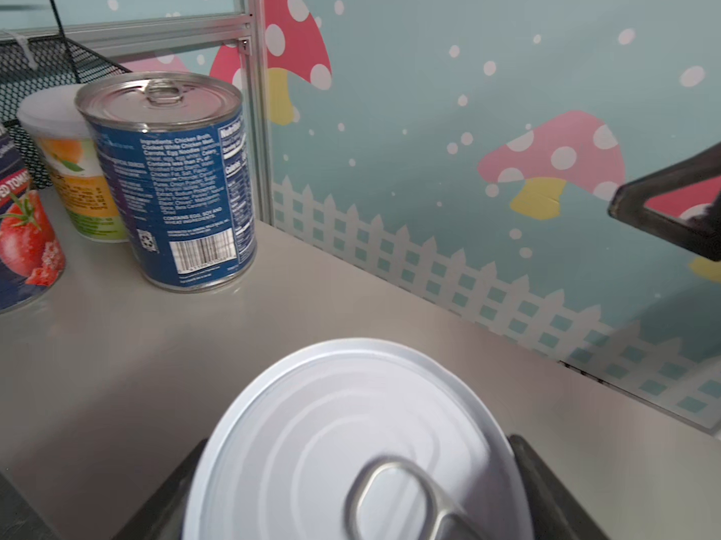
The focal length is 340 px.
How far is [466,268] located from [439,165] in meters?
0.200

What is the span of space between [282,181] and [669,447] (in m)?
0.755

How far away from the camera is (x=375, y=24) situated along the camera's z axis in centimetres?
52.5

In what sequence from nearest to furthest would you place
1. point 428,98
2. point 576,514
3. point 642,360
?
1. point 576,514
2. point 428,98
3. point 642,360

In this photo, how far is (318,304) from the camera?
24.4 cm

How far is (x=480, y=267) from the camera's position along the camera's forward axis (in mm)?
655

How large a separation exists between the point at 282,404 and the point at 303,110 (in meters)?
0.673

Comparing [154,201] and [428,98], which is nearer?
[154,201]

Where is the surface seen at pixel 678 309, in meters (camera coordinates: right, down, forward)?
(0.490, 0.058, 0.527)

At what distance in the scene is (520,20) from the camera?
439 mm

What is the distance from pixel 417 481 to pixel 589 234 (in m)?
0.577

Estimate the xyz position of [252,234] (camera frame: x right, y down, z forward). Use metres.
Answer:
(-0.080, -0.025, 0.249)

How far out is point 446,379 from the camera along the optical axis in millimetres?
97

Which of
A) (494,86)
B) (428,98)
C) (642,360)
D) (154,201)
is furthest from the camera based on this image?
(642,360)

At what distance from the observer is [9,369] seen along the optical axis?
184 mm

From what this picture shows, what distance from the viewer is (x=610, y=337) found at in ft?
1.976

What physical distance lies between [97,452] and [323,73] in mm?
610

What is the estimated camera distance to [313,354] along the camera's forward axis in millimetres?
97

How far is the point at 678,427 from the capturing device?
20.4cm

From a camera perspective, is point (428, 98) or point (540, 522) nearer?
point (540, 522)

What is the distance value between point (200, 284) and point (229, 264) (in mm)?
23

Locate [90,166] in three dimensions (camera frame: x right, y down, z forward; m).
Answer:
(-0.182, -0.065, 0.227)

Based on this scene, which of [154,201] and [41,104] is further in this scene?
[41,104]
